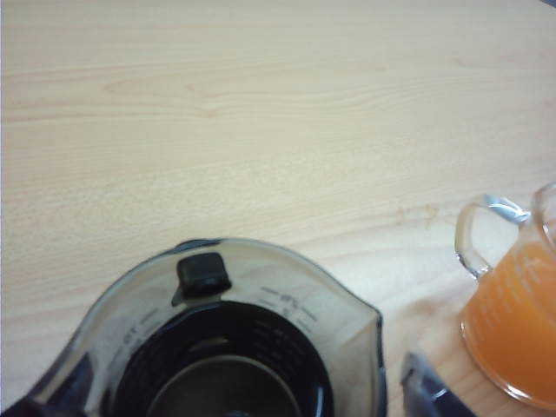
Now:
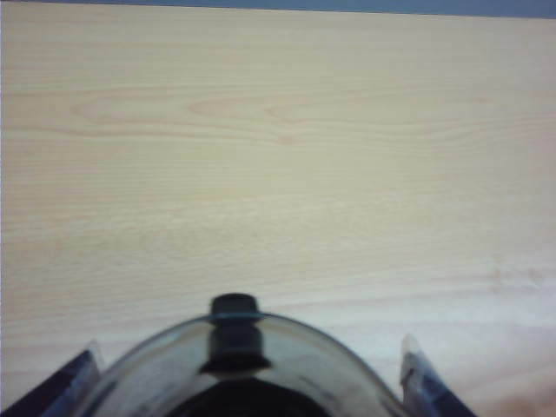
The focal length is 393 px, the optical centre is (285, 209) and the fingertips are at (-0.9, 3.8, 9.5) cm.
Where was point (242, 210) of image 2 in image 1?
[174, 180]
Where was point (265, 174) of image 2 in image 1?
[192, 145]
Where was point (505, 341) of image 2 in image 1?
[408, 261]
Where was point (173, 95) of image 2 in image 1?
[91, 77]
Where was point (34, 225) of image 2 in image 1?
out of view
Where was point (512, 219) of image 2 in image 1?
[411, 166]
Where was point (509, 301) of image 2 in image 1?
[411, 230]
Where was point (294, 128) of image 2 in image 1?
[215, 102]
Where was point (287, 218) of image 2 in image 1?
[217, 183]
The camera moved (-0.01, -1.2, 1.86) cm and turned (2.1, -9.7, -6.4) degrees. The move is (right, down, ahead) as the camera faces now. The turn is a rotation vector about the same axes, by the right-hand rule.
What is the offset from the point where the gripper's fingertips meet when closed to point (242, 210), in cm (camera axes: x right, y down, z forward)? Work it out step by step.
Match in image 1: (174, 180)
Lens distortion: small
Corrected for the turn = (174, 180) rotated by (-2.1, 9.7, 6.4) degrees = (246, 187)
Parallax in y = 187 - 210 = -23 px
Pixels from centre = 187 - 209 = -22 px
Depth = (focal length * move down - pixels from centre * move ahead) / parallax = (393 * (-1.2) - (-22) * 1.86) / (-23) = (-471.6 - (-40.92)) / (-23) = -430.68 / (-23) = 18.7 cm
Right of the camera = (x - centre x) * depth / focal length = (242 - 285) * 18.7 / 393 = -2.0 cm
Down from the camera = (y - centre y) * depth / focal length = (210 - 209) * 18.7 / 393 = 0.0 cm
Offset = (right, down, depth) - fingertips = (-2.0, 0.0, 18.7) - (-0.9, 3.8, 9.5) = (-1.1, -3.8, 9.2) cm
Between the fingers? no
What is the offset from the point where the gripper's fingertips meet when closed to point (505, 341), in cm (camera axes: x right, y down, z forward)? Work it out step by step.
Match in image 1: (408, 261)
Lens distortion: small
Corrected for the turn = (408, 261) rotated by (-2.1, 9.7, 6.4) degrees = (479, 298)
Parallax in y = 298 - 341 = -43 px
Pixels from centre = 298 - 209 = 89 px
Depth = (focal length * move down - pixels from centre * move ahead) / parallax = (393 * (-1.2) - 89 * 1.86) / (-43) = (-471.6 - 165.54) / (-43) = -637.14 / (-43) = 14.8 cm
Right of the camera = (x - centre x) * depth / focal length = (505 - 285) * 14.8 / 393 = 8.3 cm
Down from the camera = (y - centre y) * depth / focal length = (341 - 209) * 14.8 / 393 = 5.0 cm
Offset = (right, down, depth) - fingertips = (8.3, 5.0, 14.8) - (-0.9, 3.8, 9.5) = (9.2, 1.2, 5.3) cm
Between the fingers? no
